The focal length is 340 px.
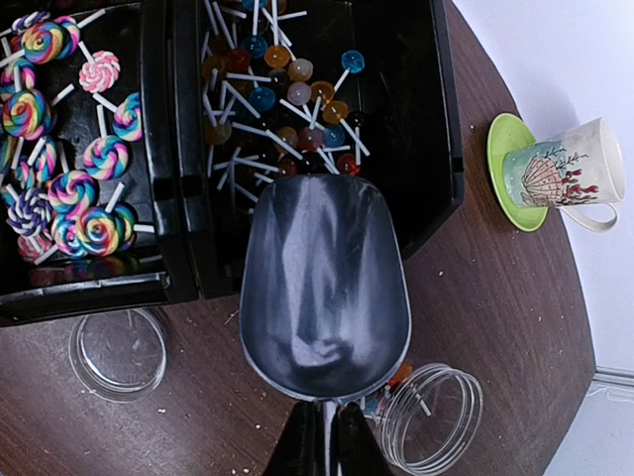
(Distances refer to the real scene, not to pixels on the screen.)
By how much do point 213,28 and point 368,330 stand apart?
167 millimetres

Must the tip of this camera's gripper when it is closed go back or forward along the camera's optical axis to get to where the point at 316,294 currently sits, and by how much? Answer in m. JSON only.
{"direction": "forward", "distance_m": 0.024}

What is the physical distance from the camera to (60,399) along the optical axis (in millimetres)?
161

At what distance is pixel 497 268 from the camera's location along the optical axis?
353mm

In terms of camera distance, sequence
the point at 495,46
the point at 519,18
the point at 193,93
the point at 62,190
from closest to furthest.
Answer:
the point at 193,93 → the point at 62,190 → the point at 519,18 → the point at 495,46

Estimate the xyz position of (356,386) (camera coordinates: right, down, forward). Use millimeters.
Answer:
(10, 45, 94)

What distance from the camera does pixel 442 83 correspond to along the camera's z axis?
13.8 cm

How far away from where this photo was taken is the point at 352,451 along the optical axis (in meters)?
0.07

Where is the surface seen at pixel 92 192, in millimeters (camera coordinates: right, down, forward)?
(-120, -23, 147)

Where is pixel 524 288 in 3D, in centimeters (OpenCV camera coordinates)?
(26.4, 6.8, 38.0)

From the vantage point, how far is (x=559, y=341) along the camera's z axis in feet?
1.41

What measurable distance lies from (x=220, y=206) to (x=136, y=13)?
12.9cm

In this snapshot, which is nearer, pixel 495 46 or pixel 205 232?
pixel 205 232

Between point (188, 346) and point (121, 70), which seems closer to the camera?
point (121, 70)

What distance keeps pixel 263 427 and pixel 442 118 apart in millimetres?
238

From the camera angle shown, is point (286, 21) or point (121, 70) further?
point (286, 21)

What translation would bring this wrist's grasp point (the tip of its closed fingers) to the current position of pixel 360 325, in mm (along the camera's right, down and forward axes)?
(11, -24, 18)

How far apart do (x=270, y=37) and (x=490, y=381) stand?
406 mm

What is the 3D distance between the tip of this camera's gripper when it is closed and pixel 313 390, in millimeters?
10

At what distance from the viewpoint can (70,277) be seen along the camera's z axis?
128mm

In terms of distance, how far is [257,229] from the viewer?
13.0 centimetres

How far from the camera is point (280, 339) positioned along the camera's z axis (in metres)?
0.11

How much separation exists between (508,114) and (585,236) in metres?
0.27

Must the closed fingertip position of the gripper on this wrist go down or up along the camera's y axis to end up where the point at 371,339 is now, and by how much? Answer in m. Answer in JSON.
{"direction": "up", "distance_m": 0.020}

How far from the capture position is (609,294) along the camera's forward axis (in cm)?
44.9

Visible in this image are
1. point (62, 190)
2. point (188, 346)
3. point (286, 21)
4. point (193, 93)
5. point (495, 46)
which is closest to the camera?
point (193, 93)
